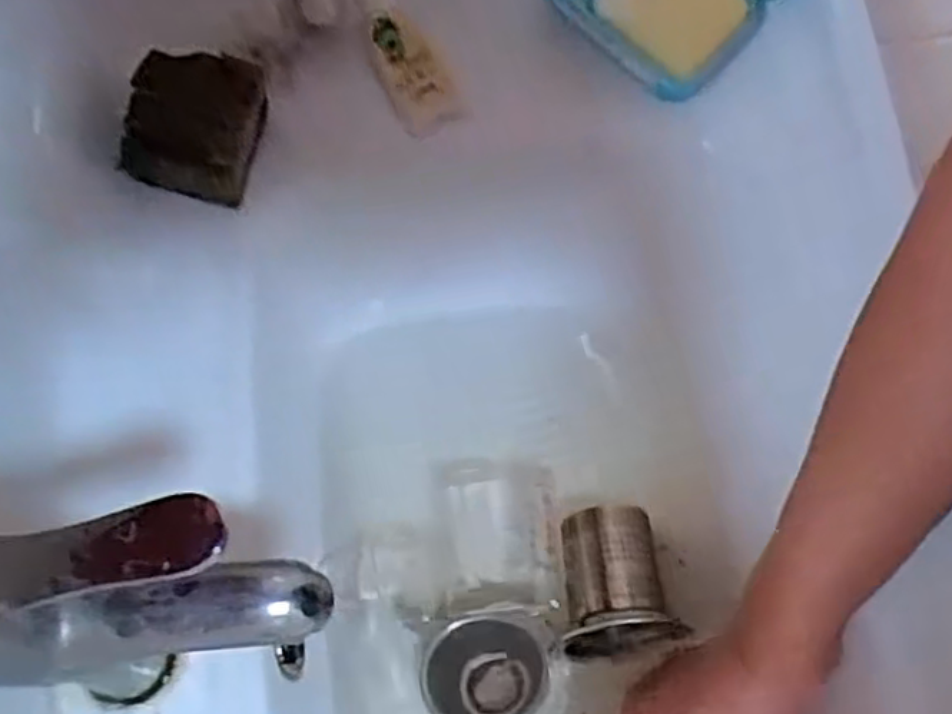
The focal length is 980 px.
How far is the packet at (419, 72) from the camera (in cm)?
52.6
